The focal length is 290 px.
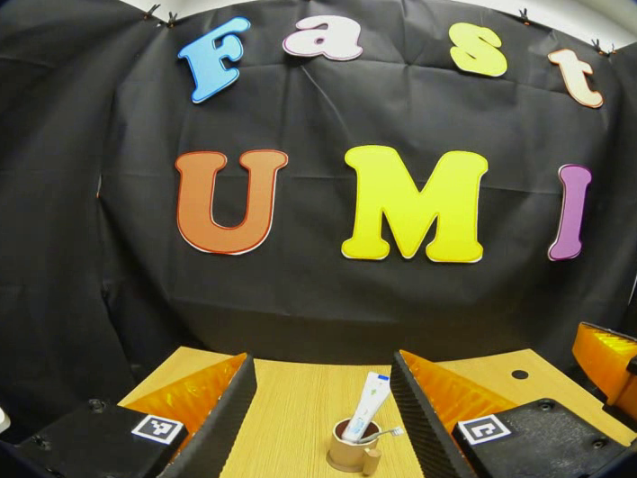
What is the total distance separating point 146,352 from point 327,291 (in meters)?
0.62

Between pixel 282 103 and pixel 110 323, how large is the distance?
2.867ft

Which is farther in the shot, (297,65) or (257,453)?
(297,65)

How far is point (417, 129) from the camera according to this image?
0.62 metres

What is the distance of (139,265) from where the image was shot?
67.4 centimetres

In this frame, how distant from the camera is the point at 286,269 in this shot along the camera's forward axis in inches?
26.26

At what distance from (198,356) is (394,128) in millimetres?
821

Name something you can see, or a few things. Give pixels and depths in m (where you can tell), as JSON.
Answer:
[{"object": "cup", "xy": [354, 447], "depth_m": 0.311}, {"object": "toothbrush", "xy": [394, 430]}]

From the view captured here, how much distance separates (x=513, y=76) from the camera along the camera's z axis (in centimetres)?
57.1

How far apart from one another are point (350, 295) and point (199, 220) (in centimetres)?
42.6

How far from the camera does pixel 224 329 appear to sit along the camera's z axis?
2.226ft

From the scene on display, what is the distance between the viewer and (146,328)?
707 mm

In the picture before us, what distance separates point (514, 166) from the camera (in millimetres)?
596

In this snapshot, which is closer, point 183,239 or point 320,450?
point 320,450

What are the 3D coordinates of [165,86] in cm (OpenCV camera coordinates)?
(-44.7, -49.7, 63.5)

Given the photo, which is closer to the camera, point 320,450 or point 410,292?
point 320,450

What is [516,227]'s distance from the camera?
0.61 metres

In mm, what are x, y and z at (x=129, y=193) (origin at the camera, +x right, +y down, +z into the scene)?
(-510, -138, 645)
